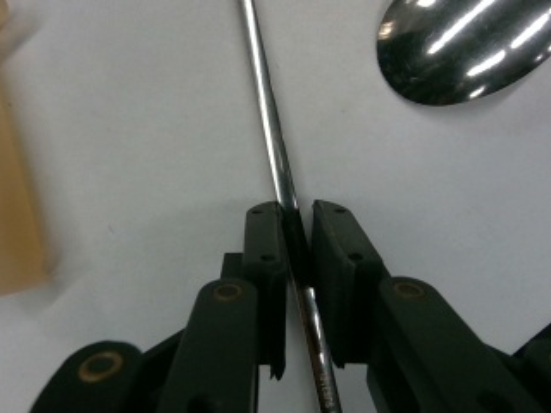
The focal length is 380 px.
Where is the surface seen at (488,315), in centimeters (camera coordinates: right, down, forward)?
(6.4, 3.3, 11.3)

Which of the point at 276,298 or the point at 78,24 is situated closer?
the point at 276,298

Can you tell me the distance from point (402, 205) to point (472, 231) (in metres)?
0.022

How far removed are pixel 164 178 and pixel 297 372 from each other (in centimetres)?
6.7

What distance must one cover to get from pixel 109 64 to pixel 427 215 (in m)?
0.102

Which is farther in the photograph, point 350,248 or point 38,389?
point 38,389

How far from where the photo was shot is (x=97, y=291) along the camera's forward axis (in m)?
0.109

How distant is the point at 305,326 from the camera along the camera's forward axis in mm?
97

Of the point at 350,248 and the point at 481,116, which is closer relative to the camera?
the point at 350,248

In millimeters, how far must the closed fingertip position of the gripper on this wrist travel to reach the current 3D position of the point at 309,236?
16

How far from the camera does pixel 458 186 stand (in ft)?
0.361

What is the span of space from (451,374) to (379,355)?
2.2cm

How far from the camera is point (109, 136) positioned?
106 mm

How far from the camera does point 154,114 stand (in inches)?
4.17

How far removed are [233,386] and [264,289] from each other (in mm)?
25

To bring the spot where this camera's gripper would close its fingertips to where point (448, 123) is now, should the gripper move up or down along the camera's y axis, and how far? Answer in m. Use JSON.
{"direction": "up", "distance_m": 0.032}

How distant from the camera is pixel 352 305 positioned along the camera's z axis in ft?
0.235

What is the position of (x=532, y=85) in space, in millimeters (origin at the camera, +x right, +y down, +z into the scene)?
(74, -35, 109)

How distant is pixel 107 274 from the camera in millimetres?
108

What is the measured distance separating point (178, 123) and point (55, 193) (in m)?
0.041

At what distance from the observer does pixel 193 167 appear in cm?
10.7

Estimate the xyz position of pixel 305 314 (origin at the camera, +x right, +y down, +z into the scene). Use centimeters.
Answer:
(0.8, 2.8, 9.6)

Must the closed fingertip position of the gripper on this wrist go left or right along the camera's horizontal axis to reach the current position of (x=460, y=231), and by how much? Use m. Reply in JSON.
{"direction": "right", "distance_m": 0.048}

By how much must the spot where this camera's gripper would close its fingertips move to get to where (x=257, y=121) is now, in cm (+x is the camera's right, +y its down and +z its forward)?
(-1.2, -3.2, -0.7)

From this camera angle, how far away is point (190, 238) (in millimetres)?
109
